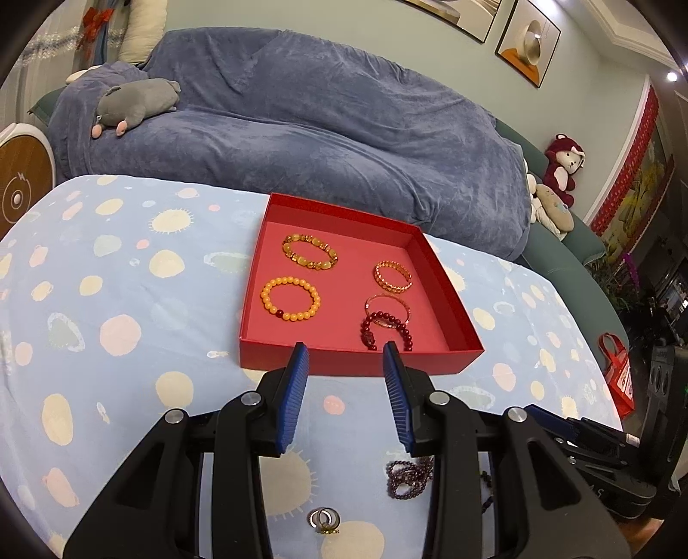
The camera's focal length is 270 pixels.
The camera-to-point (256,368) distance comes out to 20.9 centimeters.
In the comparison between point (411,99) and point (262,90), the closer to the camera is point (262,90).
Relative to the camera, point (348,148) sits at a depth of 91.9 centimeters.
